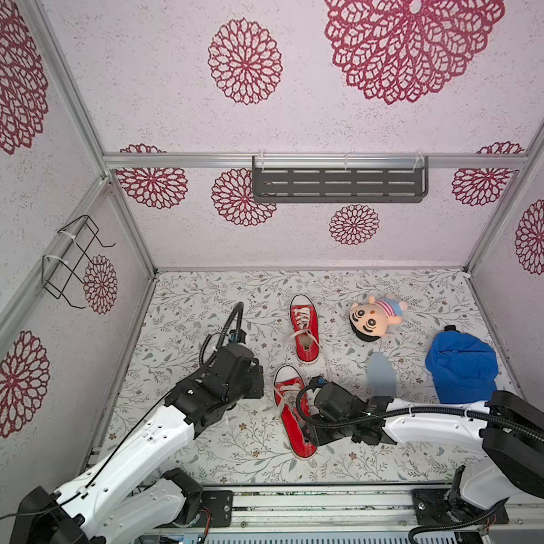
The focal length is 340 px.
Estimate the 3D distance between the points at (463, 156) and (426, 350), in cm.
56.6
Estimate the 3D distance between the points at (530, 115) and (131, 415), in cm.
130.5
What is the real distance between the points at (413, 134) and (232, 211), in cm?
58.0
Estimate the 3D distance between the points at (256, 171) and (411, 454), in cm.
84.3
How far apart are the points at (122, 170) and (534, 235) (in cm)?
120.0
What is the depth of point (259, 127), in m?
0.890
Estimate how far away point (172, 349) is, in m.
1.027
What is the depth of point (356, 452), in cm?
83.9
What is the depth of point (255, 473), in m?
0.808
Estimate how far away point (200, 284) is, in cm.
119.9
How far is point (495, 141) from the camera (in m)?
0.932
